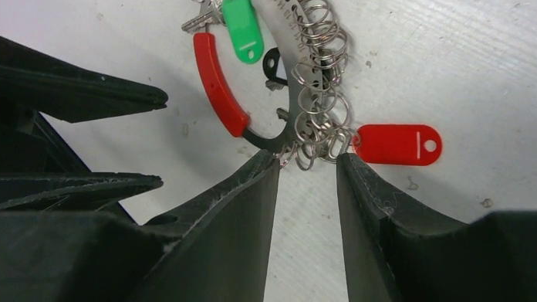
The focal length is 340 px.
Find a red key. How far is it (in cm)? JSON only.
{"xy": [396, 144], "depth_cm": 18.5}
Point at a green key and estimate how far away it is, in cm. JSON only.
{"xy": [239, 15], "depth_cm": 22.4}
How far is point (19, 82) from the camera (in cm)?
15.8
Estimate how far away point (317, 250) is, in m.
0.213
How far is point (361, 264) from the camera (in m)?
0.083
